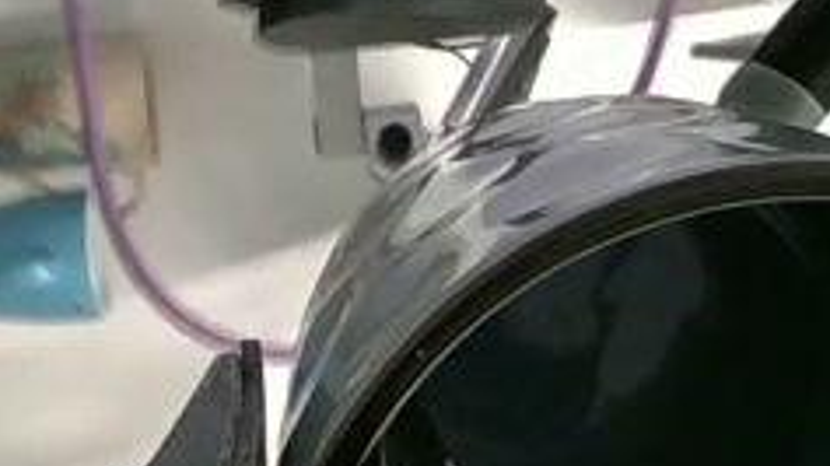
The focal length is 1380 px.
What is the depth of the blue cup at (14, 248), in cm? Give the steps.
Actual size ~ 7.1 cm
Edge pixels: (14, 204), (14, 320)
Apparent size = 320 - 204 = 116 px
Depth = focal length * actual size / apparent size = 1380 * 7.1 / 116 = 84.5 cm
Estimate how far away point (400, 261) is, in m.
0.124
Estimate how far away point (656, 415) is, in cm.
17.5
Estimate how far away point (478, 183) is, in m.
0.134
